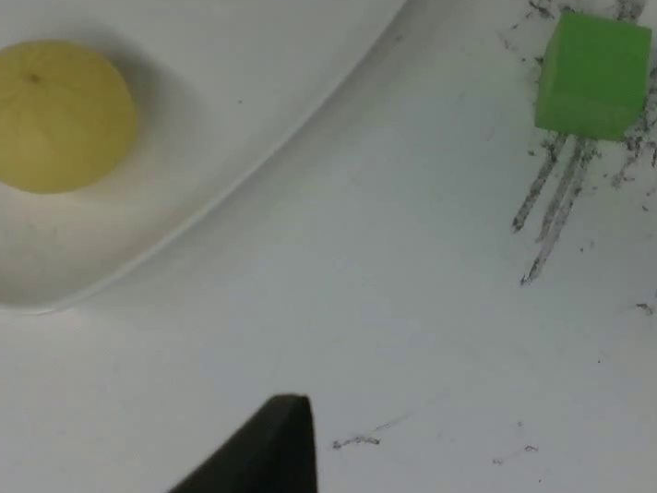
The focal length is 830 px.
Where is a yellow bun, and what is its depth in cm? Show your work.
Position in the image: (45, 116)
Endpoints: (22, 42), (72, 191)
Size in pixels = √((72 - 22)² + (191 - 42)²) = 157 px
Actual size ≈ 5.3 cm
Distance = focal length · actual size / size in pixels = 830 · 5.3 / 157 = 28.0 cm
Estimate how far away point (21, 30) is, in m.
0.323
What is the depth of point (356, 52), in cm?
32.1
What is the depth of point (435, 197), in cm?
32.9
